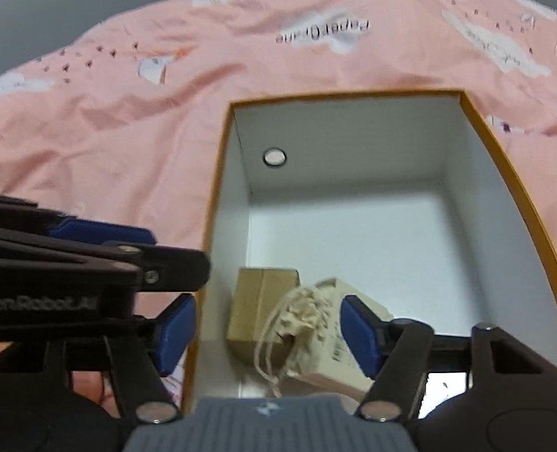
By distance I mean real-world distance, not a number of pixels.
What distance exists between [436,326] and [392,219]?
0.119m

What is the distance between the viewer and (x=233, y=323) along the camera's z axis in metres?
0.251

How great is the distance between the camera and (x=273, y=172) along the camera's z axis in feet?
1.255

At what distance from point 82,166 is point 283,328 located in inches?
11.29

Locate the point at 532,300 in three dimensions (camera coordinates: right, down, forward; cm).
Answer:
(17.2, 5.2, 21.4)

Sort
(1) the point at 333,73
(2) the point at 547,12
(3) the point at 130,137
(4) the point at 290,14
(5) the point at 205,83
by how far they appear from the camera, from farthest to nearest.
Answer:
(2) the point at 547,12, (4) the point at 290,14, (1) the point at 333,73, (5) the point at 205,83, (3) the point at 130,137

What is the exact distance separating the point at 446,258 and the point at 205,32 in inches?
22.38

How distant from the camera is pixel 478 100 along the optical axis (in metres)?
0.453

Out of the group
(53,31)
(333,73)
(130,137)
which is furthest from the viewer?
(53,31)

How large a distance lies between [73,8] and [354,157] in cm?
155.3

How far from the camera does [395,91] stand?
12.21 inches

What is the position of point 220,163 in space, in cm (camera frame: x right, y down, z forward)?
(-4.2, -4.5, 27.1)

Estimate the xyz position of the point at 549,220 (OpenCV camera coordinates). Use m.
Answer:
(0.228, -0.002, 0.264)

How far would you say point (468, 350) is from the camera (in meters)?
0.082

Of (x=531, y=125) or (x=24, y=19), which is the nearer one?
(x=531, y=125)

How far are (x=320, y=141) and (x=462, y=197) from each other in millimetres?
149

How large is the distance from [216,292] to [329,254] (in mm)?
141

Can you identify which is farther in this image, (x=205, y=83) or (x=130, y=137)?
(x=205, y=83)

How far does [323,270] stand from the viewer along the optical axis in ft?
1.105

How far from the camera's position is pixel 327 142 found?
0.354 metres

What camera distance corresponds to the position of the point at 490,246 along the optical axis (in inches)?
11.18

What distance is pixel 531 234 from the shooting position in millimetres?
215

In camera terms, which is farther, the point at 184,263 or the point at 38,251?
the point at 184,263
